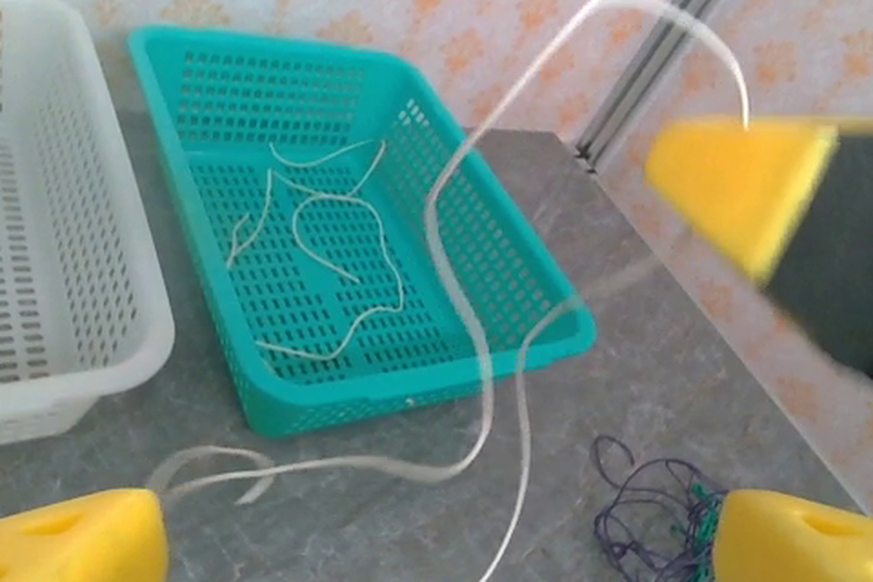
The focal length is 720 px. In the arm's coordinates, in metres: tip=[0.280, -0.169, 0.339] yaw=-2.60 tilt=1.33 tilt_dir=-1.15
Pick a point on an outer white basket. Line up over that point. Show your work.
Outer white basket: pixel (11, 297)
Spot straight below the gripper: below the picture
Offset right in the picture ≈ -0.150 m
Offset up in the picture ≈ 0.274 m
Picture right, in the arm's axes = (cos(yaw), sin(yaw)) = (cos(-2.60), sin(-2.60)) = (-0.857, -0.516)
Picture up, in the arm's axes = (-sin(yaw), cos(yaw)) = (0.516, -0.857)
Move = offset right × picture right + offset up × picture up = -0.150 × (-0.857, -0.516) + 0.274 × (0.516, -0.857) = (0.270, -0.157) m
Target = tip + move = (0.280, -0.169) + (0.270, -0.157) = (0.550, -0.326) m
Length of the move = √(0.270² + (-0.157)²) = 0.312 m
Lined up to begin with (within 0.02 m)? 0.312 ≥ 0.02, so no
